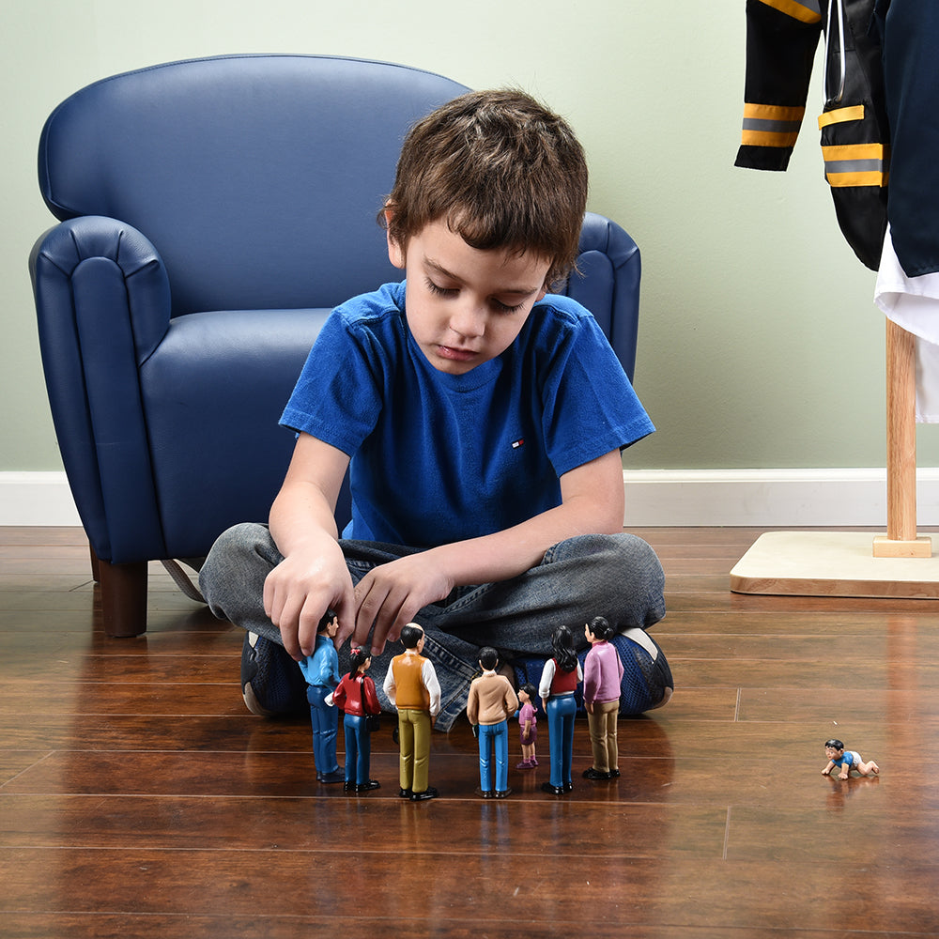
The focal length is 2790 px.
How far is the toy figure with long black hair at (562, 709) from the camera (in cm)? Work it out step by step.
Opposite edges: (566, 626), (552, 794)
Physical size ≈ 11.5 cm
Size in the image = √((566 − 552)² + (794 − 626)²) = 169 px
Depth = focal length × physical size / size in the image = 2790 × 11.5 / 169 = 189.9 cm
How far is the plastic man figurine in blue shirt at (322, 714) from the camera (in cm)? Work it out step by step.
Opposite edges: (325, 612), (332, 784)
Physical size ≈ 11.9 cm
Size in the image = √((332 − 325)² + (784 − 612)²) = 172 px
Depth = focal length × physical size / size in the image = 2790 × 11.9 / 172 = 193.0 cm
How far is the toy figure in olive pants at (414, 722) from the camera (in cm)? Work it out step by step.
Opposite edges: (403, 626), (429, 799)
Physical size ≈ 11.8 cm
Size in the image = √((429 − 403)² + (799 − 626)²) = 175 px
Depth = focal length × physical size / size in the image = 2790 × 11.8 / 175 = 188.1 cm
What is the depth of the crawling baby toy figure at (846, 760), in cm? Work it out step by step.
Opposite edges: (825, 753), (879, 769)
Physical size ≈ 3.9 cm
Size in the image = √((879 − 825)² + (769 − 753)²) = 56 px
Depth = focal length × physical size / size in the image = 2790 × 3.9 / 56 = 194.3 cm
